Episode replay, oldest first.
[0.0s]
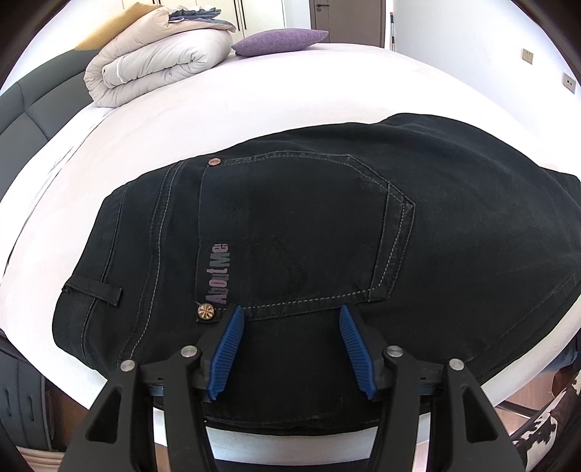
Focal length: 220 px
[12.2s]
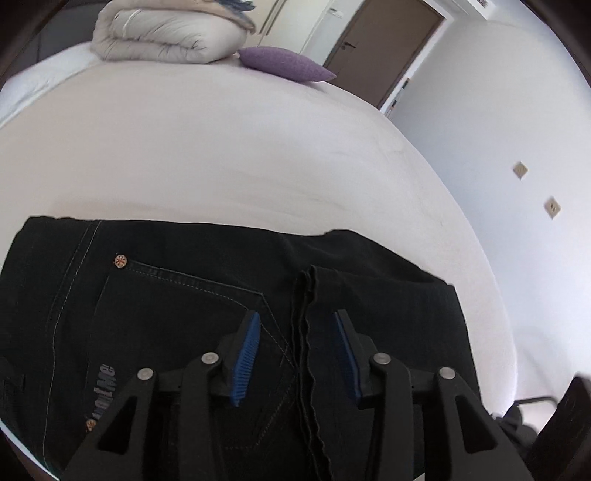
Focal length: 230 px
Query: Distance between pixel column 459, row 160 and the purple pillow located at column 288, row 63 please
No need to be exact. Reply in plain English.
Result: Around 1678 mm.
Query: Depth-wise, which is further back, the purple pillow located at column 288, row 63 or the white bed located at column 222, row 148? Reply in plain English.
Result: The purple pillow is further.
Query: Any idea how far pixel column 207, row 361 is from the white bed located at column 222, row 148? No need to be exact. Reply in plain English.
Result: I get 298 mm.
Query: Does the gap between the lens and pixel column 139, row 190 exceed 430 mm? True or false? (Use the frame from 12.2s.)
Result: false
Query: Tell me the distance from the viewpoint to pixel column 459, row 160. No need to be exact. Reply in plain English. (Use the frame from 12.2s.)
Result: About 1488 mm.
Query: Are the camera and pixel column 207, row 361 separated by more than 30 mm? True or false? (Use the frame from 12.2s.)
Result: true
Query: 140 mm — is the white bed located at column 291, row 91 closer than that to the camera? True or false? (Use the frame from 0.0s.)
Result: false
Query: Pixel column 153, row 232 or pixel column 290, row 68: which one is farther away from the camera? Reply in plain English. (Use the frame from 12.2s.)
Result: It would be pixel column 290, row 68.
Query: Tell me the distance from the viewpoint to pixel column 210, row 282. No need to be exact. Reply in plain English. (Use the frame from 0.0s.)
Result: It's 118 mm away.
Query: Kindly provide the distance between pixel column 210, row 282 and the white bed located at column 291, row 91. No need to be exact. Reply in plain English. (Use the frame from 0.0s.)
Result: Roughly 387 mm.
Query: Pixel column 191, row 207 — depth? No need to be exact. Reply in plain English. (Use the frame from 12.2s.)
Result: Somewhere near 209 mm.
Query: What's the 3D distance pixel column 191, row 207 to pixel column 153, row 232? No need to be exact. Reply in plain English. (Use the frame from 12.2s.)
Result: Around 70 mm, point to point.
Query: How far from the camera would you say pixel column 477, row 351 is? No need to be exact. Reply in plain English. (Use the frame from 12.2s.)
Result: It's 276 mm away.
